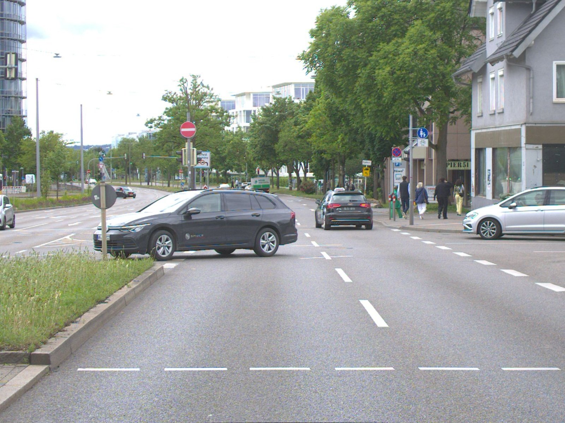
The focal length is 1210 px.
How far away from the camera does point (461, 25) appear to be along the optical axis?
59183 mm

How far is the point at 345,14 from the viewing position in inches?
2412

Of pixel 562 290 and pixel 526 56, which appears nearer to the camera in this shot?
pixel 562 290

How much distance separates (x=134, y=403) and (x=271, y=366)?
2.04m

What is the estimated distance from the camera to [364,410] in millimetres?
8473

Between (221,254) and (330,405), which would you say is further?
(221,254)

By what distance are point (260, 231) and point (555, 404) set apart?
1729cm

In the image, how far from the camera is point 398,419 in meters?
8.03

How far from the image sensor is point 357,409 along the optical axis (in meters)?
8.39

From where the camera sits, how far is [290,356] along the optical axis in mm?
10930

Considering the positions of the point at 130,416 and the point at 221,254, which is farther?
the point at 221,254

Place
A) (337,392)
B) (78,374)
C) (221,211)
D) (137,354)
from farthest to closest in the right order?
(221,211) > (137,354) > (78,374) > (337,392)

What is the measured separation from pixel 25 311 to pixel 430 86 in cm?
5574

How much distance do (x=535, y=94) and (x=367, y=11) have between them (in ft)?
63.9

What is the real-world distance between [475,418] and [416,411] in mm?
468

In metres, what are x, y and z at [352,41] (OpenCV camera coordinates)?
(3.51, -8.50, 60.75)

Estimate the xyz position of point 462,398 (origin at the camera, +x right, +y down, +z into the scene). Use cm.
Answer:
(132, 136, 885)

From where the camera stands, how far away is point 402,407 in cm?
847

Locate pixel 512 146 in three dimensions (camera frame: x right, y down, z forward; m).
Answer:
(9.15, -2.57, 47.94)

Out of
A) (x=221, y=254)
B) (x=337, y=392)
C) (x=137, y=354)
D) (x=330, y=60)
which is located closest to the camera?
(x=337, y=392)

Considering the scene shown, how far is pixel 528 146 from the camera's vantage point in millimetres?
45203

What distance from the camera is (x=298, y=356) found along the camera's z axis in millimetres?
10843

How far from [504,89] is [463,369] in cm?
4106
